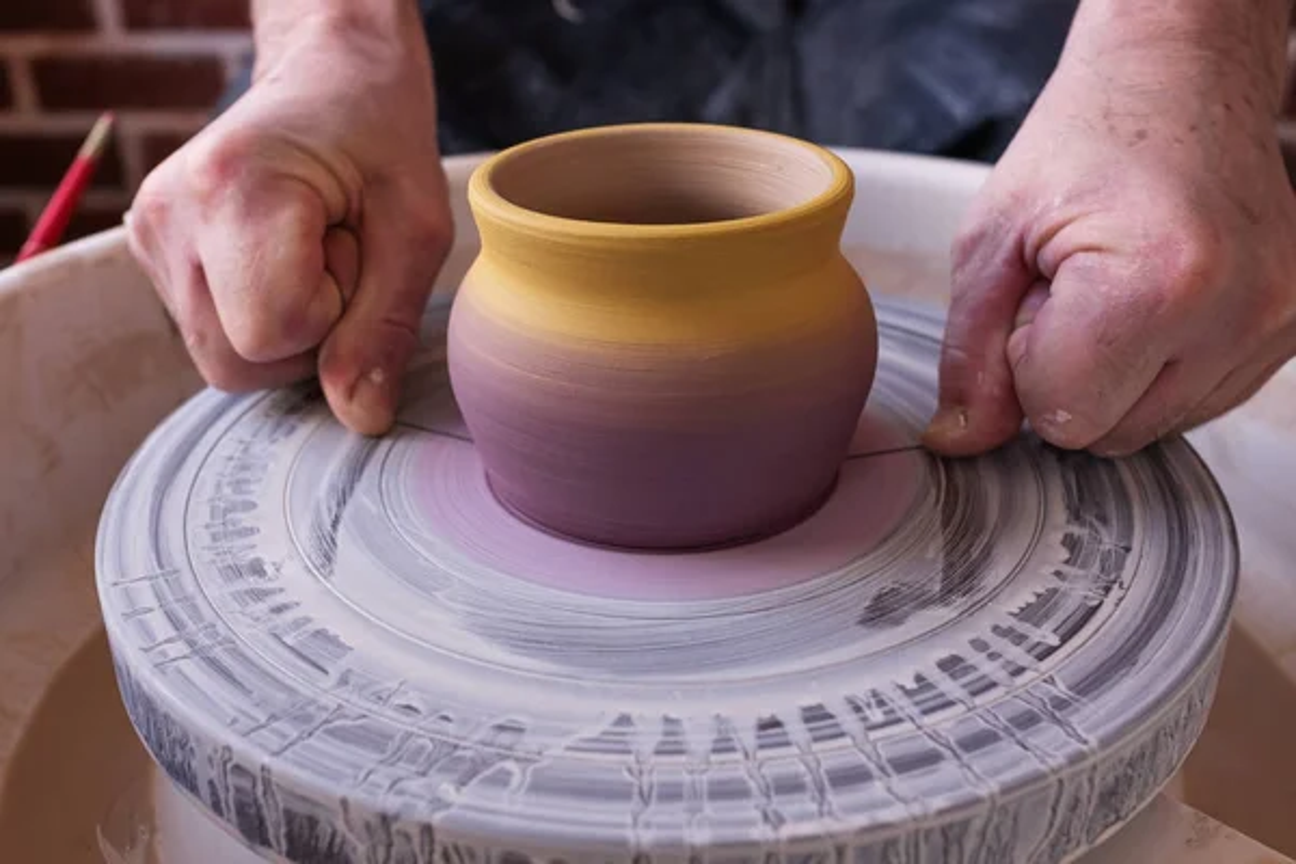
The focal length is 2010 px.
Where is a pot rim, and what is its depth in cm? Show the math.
Location: (655, 232)
Edge pixels: (469, 193), (854, 184)
Apparent span = √((854 - 469)² + (193 - 184)²) = 385 px
Real span ≈ 10.8 cm
Distance from the camera = focal length × real span / apparent span = 2010 × 10.8 / 385 = 56.4 cm
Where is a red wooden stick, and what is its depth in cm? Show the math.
Location: (68, 191)
Edge pixels: (24, 260), (111, 113)
Apparent span = √((111 - 24)² + (260 - 113)²) = 171 px
Real span ≈ 7.4 cm
Distance from the camera = focal length × real span / apparent span = 2010 × 7.4 / 171 = 87.0 cm
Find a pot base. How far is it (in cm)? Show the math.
Location: (664, 545)
Edge pixels: (491, 493), (806, 519)
Apparent span = √((806 - 491)² + (519 - 493)²) = 316 px
Real span ≈ 9.3 cm
Distance from the camera = focal length × real span / apparent span = 2010 × 9.3 / 316 = 59.2 cm
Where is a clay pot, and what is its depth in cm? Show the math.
Location: (662, 333)
Edge pixels: (657, 545), (666, 126)
Apparent span = √((666 - 657)² + (545 - 126)²) = 419 px
Real span ≈ 11.9 cm
Distance from the camera = focal length × real span / apparent span = 2010 × 11.9 / 419 = 57.1 cm
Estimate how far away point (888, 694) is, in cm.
53.1
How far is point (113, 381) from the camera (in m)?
0.816
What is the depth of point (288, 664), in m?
0.546
